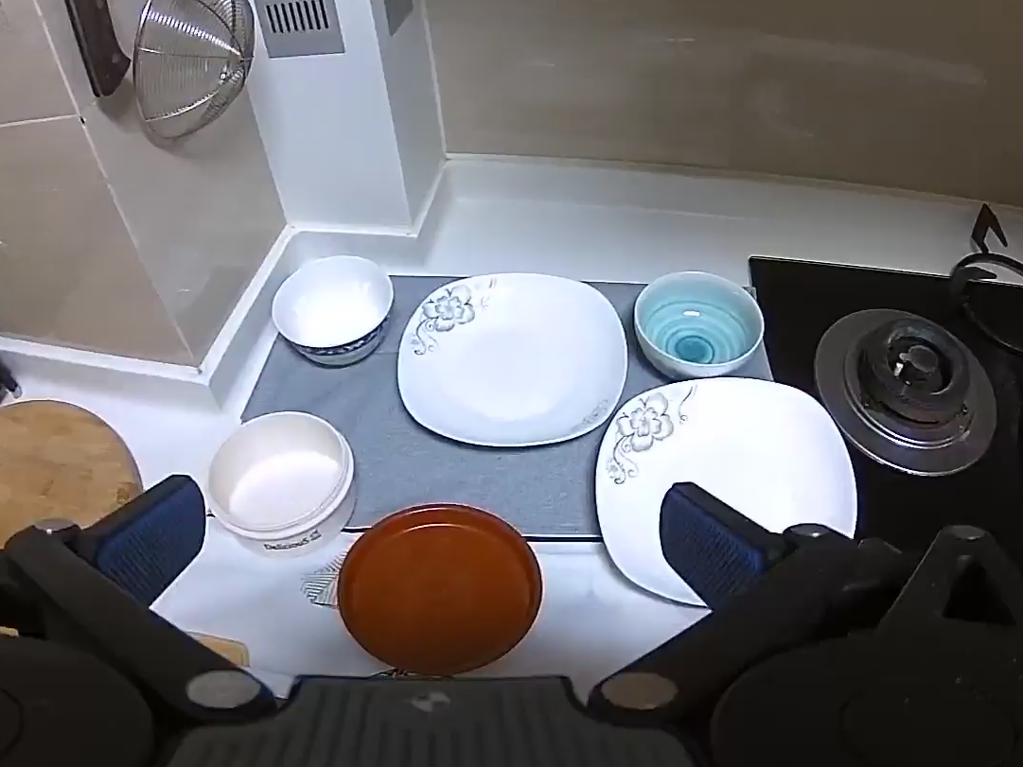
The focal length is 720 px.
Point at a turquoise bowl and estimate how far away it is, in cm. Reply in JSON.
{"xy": [696, 322], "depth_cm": 66.3}
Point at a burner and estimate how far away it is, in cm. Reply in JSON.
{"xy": [906, 392], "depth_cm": 53.7}
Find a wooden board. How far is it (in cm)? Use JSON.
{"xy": [39, 460], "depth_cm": 63.9}
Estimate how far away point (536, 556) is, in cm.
51.1
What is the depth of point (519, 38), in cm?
72.2
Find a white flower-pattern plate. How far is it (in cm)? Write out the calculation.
Position in the image: (501, 357)
Endpoints: (398, 360), (626, 360)
Size in the image = 626 - 398 = 228 px
Physical size ≈ 20.7 cm
Depth = focal length · physical size / size in the image = 720 · 20.7 / 228 = 65.4 cm
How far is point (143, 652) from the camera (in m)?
0.067
